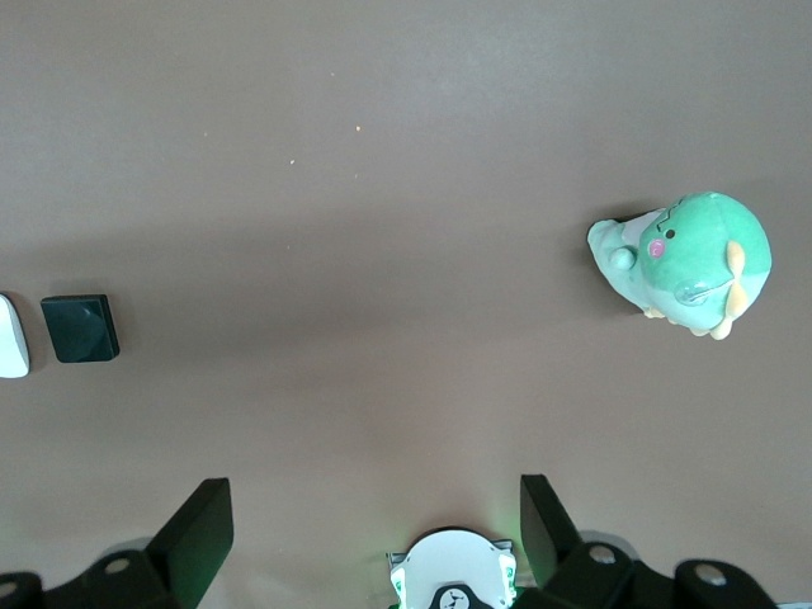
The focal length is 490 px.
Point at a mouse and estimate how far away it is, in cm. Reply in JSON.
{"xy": [15, 362], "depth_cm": 61.2}
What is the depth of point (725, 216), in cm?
41.0
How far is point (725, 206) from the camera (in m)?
0.413
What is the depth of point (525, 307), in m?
0.607
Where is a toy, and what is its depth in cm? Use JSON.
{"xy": [692, 260], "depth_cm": 41.6}
